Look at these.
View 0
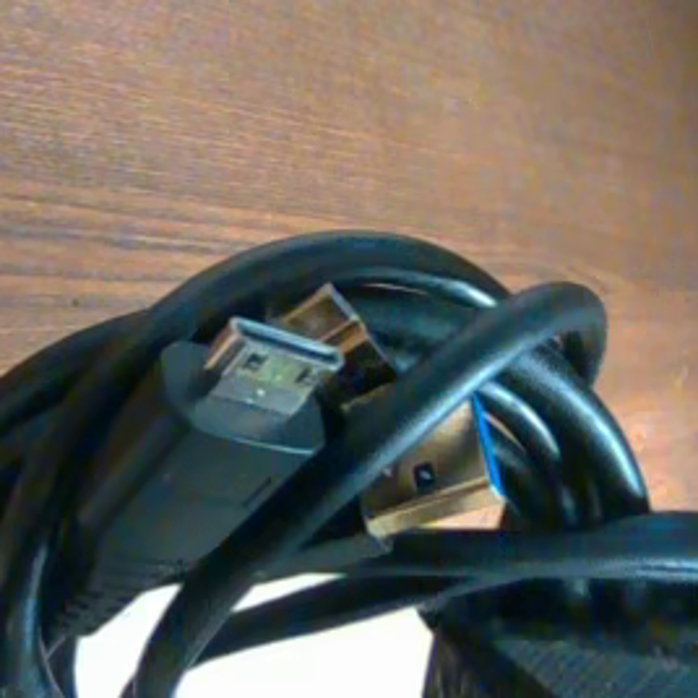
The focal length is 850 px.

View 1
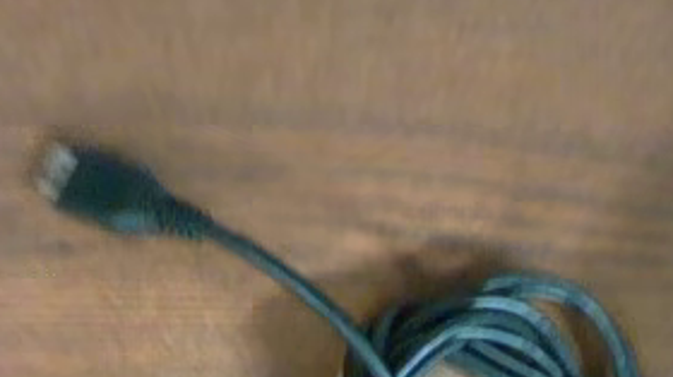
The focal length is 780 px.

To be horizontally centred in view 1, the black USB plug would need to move right.
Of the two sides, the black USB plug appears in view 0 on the left.
